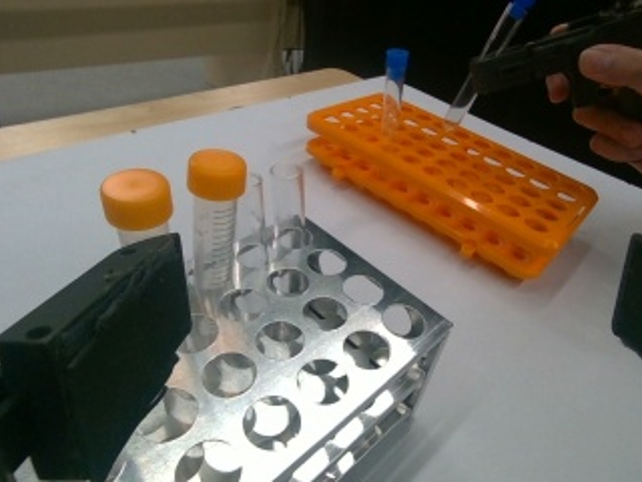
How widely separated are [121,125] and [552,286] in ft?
1.50

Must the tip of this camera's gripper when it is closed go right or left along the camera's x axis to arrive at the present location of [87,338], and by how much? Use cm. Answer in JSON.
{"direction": "left", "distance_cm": 5.2}

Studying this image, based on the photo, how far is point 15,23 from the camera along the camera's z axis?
1302mm

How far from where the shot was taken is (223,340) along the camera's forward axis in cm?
16.6

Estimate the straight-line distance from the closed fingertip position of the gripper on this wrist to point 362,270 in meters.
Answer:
0.10

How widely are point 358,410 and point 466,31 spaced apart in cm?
125.6

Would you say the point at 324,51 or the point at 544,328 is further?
the point at 324,51

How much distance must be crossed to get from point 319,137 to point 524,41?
910mm

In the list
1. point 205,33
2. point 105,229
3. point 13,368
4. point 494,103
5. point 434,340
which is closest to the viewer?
point 13,368

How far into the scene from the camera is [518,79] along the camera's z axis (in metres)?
0.30

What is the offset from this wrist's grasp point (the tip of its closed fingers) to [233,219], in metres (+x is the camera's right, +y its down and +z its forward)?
(-0.052, -0.010, 0.063)

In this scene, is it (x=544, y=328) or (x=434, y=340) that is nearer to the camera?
(x=434, y=340)

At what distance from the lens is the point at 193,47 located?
5.485ft

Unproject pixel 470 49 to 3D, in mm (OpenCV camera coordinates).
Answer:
(414, -530, 1171)

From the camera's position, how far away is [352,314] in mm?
183

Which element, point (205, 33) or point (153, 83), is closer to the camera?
point (205, 33)

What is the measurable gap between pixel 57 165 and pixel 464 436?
0.37m

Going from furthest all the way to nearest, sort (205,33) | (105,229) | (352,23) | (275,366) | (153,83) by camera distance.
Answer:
1. (153,83)
2. (205,33)
3. (352,23)
4. (105,229)
5. (275,366)

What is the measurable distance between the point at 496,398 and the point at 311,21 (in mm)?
1454

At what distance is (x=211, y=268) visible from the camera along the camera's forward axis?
183mm

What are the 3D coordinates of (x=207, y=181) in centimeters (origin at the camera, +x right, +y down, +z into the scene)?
(-4.0, -2.1, 15.7)

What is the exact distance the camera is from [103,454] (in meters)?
0.07

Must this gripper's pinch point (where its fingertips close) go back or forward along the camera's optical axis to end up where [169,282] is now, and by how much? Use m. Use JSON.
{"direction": "back", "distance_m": 0.026}

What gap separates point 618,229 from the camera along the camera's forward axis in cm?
40.2

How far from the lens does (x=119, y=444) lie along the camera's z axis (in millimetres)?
71

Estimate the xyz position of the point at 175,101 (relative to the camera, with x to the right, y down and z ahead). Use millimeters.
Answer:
(-178, -172, 551)

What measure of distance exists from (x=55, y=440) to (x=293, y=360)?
105mm
